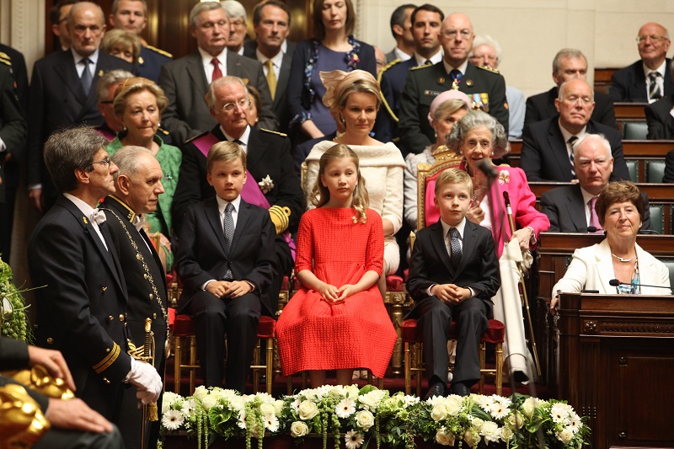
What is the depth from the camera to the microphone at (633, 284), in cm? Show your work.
Edge pixels: (608, 283), (670, 286)
True size across the line of sight ≈ 30.0 cm
Apparent size = sqrt((670 - 608)^2 + (286 - 283)^2) = 62 px
Focal length ≈ 2070 px
Distance = focal length * true size / apparent size = 2070 * 30.0 / 62 = 1001.6 cm
